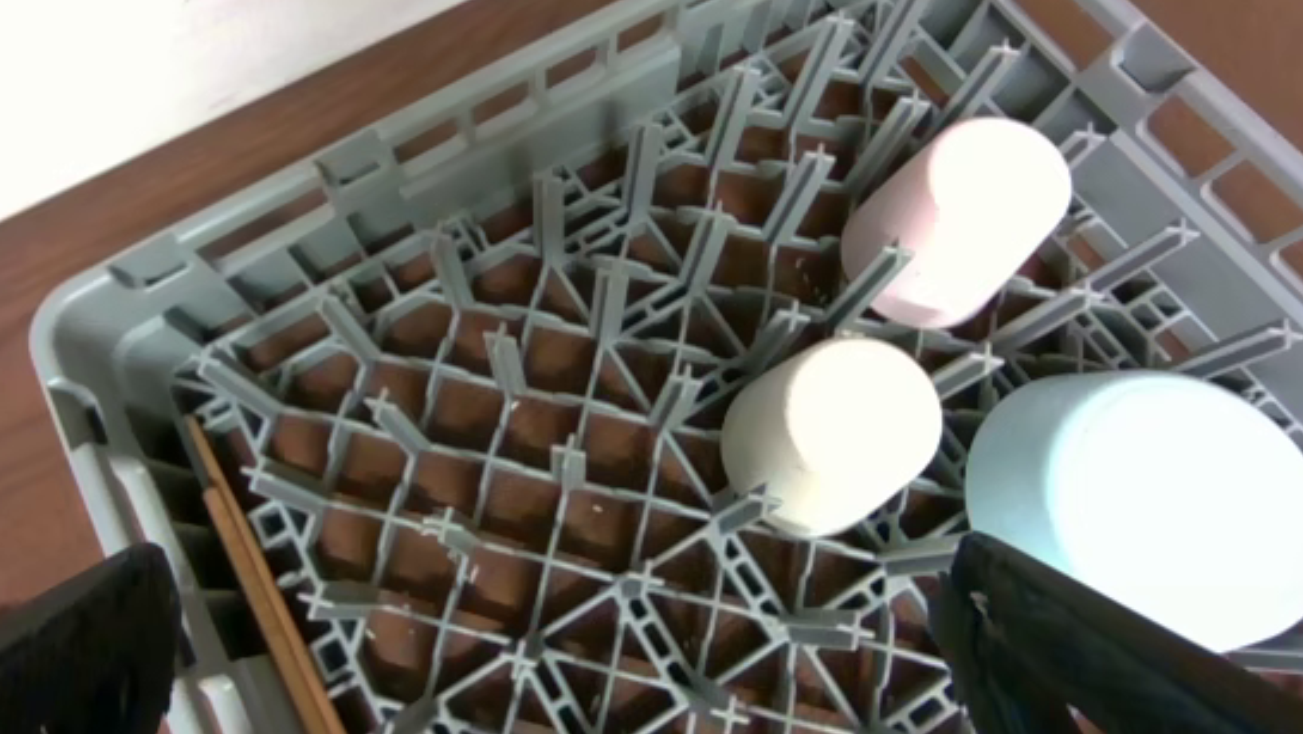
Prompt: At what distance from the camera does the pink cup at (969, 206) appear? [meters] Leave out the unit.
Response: 0.309

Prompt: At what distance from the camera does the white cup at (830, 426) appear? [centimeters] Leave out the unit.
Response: 27.9

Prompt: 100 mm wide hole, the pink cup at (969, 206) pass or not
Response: yes

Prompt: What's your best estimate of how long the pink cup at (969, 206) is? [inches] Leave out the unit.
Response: 4.0

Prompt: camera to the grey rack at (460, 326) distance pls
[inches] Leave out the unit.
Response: 15.7

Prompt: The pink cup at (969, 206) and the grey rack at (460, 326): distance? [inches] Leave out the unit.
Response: 9.3

